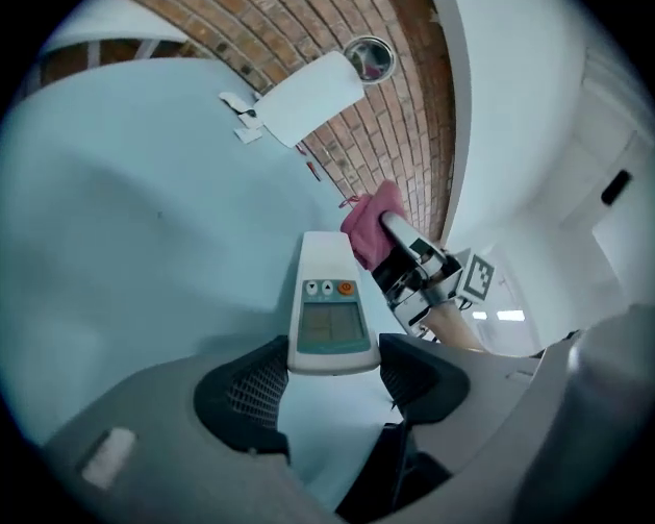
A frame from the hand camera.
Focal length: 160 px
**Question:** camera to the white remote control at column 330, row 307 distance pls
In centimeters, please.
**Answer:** 10.2 cm

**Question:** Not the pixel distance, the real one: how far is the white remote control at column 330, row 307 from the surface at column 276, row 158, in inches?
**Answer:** 10.0 in

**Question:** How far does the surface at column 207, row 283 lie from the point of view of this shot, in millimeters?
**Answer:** 74 mm

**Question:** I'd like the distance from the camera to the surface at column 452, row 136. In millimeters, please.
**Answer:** 532 mm

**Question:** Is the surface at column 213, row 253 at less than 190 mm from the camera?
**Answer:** yep

